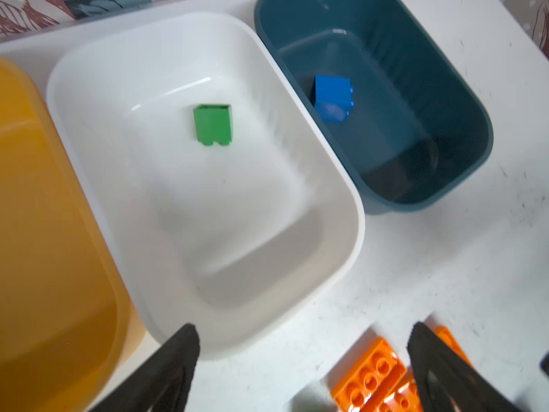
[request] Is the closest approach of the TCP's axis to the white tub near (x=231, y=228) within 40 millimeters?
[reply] No.
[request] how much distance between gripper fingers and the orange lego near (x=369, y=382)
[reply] Roughly 158 millimeters.
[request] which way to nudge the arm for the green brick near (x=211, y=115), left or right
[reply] Left.
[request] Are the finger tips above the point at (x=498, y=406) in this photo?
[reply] Yes.
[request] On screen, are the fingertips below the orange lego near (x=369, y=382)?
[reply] No.
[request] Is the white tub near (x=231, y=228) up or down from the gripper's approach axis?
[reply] Down.
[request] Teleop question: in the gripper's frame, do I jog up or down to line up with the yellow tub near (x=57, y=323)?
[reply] Down.
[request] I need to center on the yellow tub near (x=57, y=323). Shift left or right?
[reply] Left.
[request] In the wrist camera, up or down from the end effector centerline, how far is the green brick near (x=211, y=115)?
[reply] Up 58 millimeters.
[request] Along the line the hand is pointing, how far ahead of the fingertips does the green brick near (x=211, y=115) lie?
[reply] Roughly 164 millimeters.
